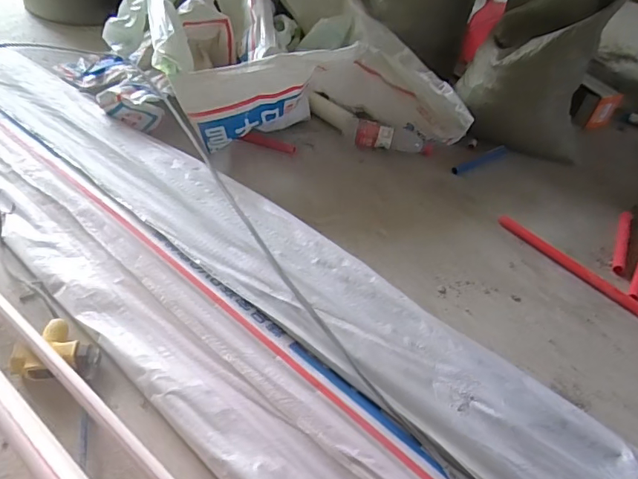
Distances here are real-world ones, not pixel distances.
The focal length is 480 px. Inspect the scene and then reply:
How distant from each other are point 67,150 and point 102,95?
6.03 inches

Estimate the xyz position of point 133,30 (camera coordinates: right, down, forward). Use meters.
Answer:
(-0.478, -0.537, 1.227)

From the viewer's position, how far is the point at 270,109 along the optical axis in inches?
42.65

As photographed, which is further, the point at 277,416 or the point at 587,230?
the point at 587,230

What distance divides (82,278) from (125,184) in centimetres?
21.7

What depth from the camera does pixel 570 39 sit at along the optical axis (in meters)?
1.00

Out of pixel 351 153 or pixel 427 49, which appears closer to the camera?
pixel 351 153

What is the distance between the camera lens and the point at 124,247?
0.83m

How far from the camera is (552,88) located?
3.575ft

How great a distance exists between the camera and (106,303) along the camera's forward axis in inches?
30.33

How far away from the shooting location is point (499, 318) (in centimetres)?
82.4

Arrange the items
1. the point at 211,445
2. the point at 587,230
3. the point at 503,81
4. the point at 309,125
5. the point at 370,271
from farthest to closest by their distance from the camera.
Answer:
the point at 309,125, the point at 503,81, the point at 587,230, the point at 370,271, the point at 211,445

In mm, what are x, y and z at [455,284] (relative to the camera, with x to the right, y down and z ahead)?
(249, 82, 867)

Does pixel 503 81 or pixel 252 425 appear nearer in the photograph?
pixel 252 425

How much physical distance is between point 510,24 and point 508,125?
23.2cm

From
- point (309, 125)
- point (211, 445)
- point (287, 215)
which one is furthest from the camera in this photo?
point (309, 125)

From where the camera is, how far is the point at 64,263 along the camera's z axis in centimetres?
83.0

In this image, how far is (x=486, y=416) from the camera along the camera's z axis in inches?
23.15

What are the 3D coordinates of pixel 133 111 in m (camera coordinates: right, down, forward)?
(-0.429, -0.295, 1.102)

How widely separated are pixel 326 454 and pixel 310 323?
184 mm

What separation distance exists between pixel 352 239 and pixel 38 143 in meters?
0.72

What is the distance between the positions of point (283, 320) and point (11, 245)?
0.54 m

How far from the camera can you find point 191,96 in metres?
1.04
